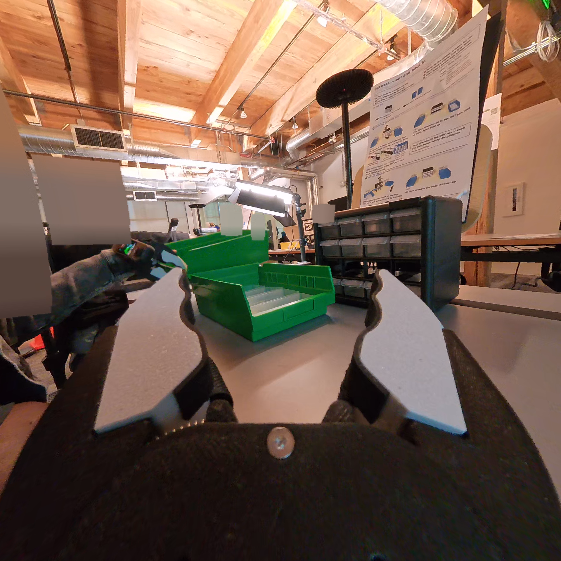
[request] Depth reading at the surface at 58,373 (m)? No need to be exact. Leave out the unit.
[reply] 0.8
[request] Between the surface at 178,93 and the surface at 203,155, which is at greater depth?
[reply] surface at 203,155
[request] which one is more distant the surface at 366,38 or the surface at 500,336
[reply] surface at 366,38
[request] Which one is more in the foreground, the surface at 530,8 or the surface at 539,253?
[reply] surface at 539,253
